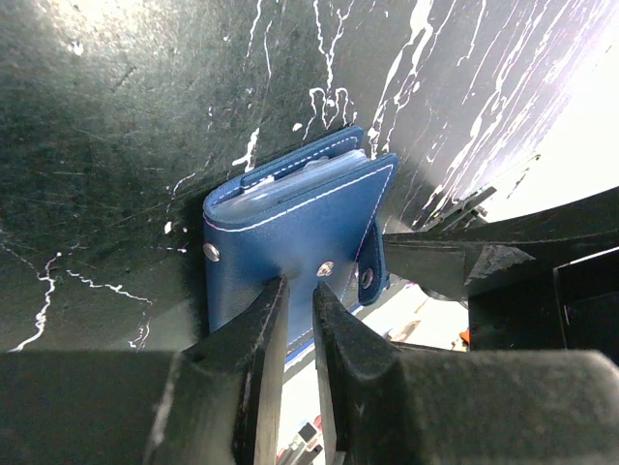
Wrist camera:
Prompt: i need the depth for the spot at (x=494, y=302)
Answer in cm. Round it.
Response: 20 cm

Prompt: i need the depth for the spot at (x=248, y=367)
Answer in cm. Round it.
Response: 6 cm

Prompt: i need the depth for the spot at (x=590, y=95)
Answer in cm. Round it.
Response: 54 cm

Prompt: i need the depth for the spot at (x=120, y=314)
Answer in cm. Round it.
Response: 12 cm

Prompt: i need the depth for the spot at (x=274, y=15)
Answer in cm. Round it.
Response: 9 cm

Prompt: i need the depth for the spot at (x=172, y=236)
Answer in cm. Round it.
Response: 11 cm

